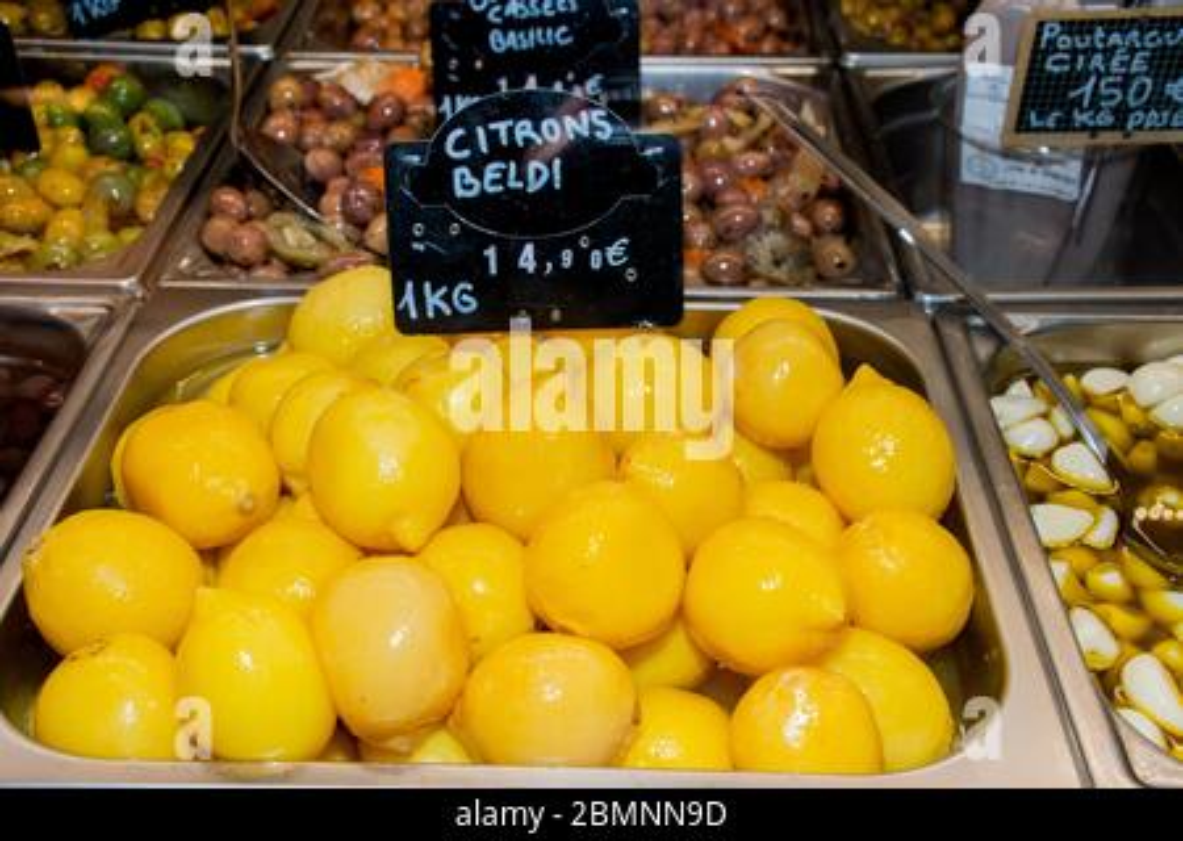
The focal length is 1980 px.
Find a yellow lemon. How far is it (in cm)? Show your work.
Location: (548, 703)
Edge pixels: (456, 710), (634, 695)
Size in the image = sqrt((634 - 456)^2 + (710 - 695)^2) = 179 px
True size: about 5.9 cm
Distance = focal length * true size / size in the image = 1980 * 5.9 / 179 = 65.3 cm
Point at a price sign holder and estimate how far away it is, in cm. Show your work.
Location: (534, 219)
Edge pixels: (393, 222), (679, 216)
Size in the image = sqrt((679 - 393)^2 + (222 - 216)^2) = 286 px
True size: about 10.8 cm
Distance = focal length * true size / size in the image = 1980 * 10.8 / 286 = 74.8 cm
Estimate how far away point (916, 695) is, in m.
0.68
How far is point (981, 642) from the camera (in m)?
0.73
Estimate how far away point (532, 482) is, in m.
0.71
